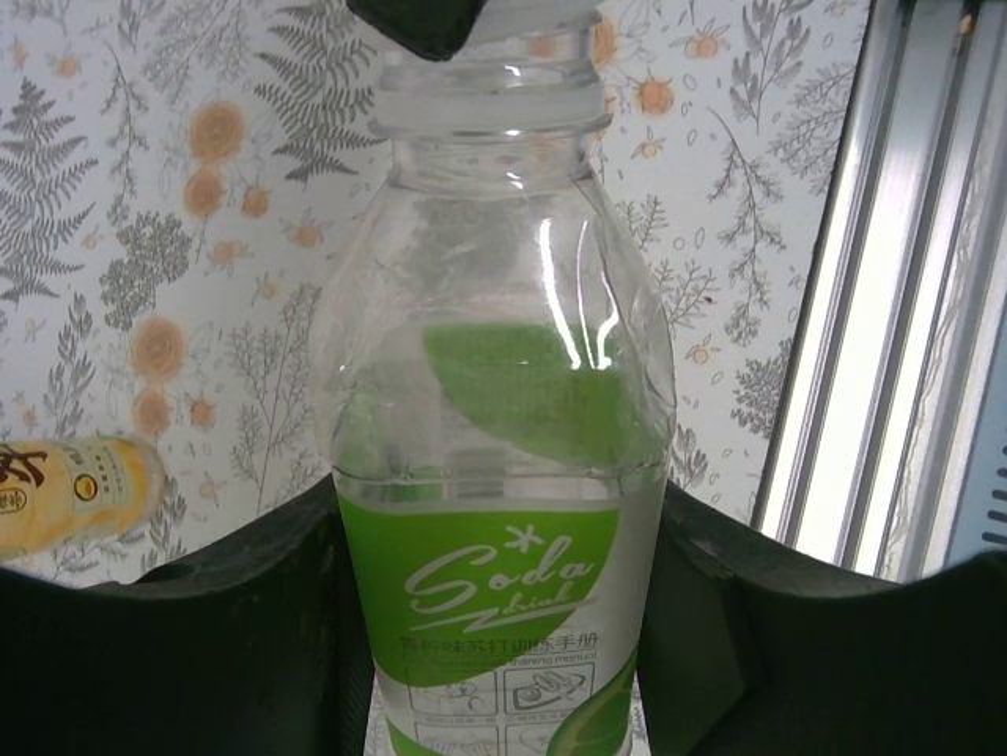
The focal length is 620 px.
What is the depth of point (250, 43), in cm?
39.6
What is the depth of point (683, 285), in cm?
33.7
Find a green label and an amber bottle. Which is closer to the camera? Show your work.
Green label: pixel (488, 575), depth ≈ 8.9 cm
Amber bottle: pixel (73, 495), depth ≈ 32.8 cm
Compare the depths: 8.9 < 32.8
Closer to the camera: green label
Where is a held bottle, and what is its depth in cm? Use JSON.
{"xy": [501, 410], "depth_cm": 8.1}
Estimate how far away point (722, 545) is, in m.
0.086
